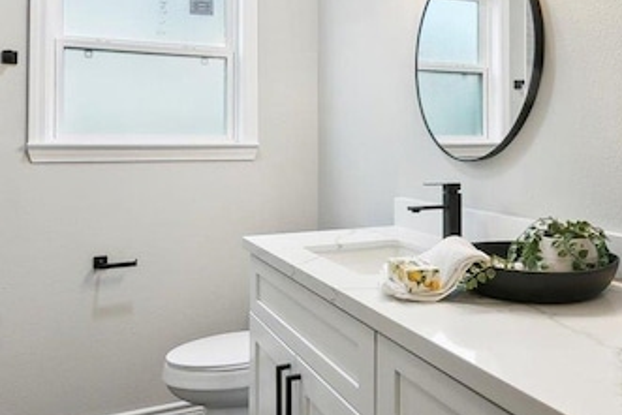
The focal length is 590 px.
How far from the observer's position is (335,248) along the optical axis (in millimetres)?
1865

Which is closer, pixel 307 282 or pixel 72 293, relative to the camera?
pixel 307 282

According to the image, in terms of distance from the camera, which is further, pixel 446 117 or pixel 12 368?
pixel 12 368

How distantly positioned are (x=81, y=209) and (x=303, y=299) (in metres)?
1.47

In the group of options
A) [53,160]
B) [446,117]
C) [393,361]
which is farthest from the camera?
[53,160]

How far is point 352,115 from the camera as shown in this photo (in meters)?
2.55

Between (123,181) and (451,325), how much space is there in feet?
6.57

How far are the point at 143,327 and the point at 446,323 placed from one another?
2022 mm

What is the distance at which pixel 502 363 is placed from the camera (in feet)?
2.66

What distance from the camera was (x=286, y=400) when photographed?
1608 mm

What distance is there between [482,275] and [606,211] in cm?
39

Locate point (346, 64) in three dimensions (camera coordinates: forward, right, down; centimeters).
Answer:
(257, 17, -64)

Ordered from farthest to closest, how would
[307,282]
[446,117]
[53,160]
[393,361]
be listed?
[53,160] > [446,117] > [307,282] > [393,361]

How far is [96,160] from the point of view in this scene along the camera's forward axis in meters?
2.63

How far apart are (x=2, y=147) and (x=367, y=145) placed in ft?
4.67

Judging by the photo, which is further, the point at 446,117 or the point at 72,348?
the point at 72,348

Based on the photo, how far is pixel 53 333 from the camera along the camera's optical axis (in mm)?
2670

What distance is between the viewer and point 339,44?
2637 mm

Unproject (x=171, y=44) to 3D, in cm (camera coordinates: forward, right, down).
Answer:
(275, -62, -75)

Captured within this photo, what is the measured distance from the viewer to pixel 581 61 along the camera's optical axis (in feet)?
4.26

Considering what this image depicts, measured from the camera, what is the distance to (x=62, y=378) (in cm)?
270

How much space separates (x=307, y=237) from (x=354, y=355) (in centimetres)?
77

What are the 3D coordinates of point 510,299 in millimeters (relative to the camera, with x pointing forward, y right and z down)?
(1120, 389, 178)
